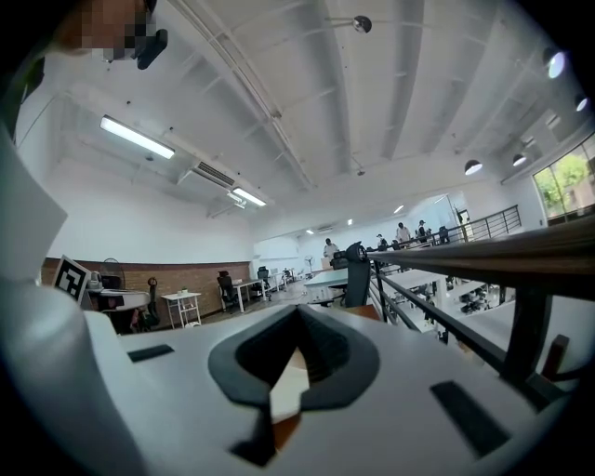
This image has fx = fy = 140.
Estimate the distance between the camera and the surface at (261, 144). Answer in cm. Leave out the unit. 250
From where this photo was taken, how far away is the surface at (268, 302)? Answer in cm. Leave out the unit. 395
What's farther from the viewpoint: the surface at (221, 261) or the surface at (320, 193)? surface at (320, 193)
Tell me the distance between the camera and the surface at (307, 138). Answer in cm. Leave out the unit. 264
